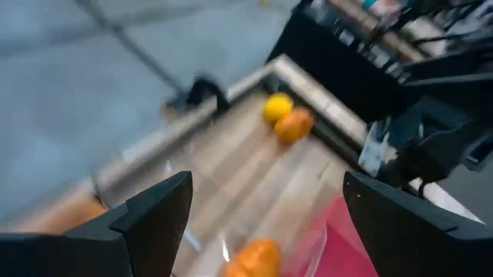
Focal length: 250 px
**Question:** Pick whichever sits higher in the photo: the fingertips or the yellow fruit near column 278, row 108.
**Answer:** The yellow fruit near column 278, row 108

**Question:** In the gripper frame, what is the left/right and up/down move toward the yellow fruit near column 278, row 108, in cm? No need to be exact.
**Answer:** Right: 5 cm, down: 6 cm

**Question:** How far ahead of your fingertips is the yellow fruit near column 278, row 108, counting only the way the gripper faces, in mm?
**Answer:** About 427 mm

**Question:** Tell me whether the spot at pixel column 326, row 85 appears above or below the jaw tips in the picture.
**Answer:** Above

